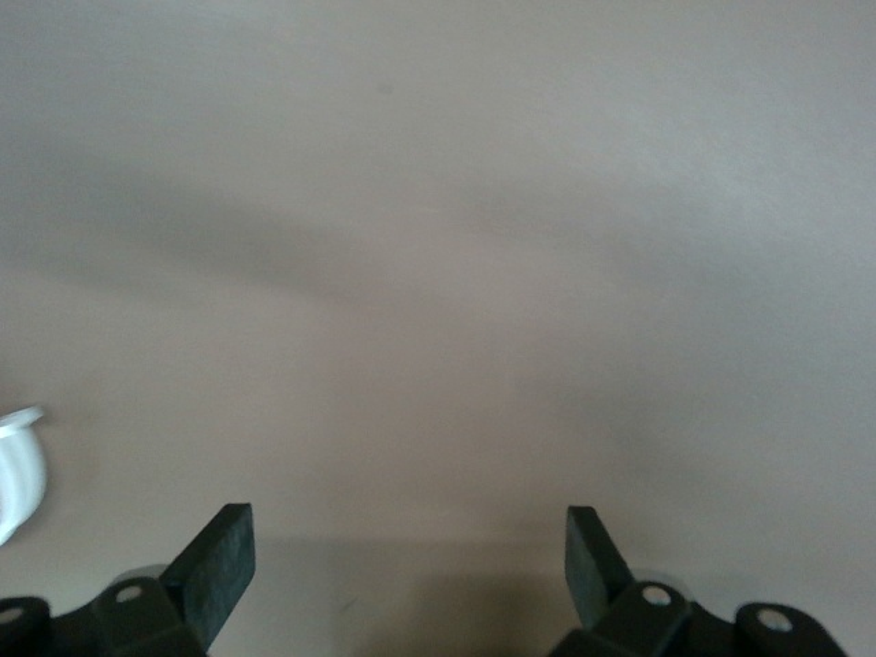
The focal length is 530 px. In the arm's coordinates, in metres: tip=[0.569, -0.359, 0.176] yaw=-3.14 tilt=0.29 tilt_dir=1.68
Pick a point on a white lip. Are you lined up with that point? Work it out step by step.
White lip: at (22, 464)
Spot straight below the gripper: (415, 326)
Gap right in the image ~ -0.264 m
Gap up in the image ~ -0.088 m
Image right, in the arm's axes = (cos(yaw), sin(yaw)) = (cos(-3.14), sin(-3.14)) = (-1.000, -0.002)
Image up, in the arm's axes = (-sin(yaw), cos(yaw)) = (0.002, -1.000)
Move = gap right * image right + gap up * image up = -0.264 * (-1.000, -0.002) + (-0.088) * (0.002, -1.000) = (0.264, 0.089) m
Goal = tip + move = (0.569, -0.359) + (0.264, 0.089) = (0.833, -0.270) m
Distance to move = sqrt(0.264**2 + 0.089**2) = 0.279 m
Lined up (within 0.02 m)? 0.279 >= 0.02, so no
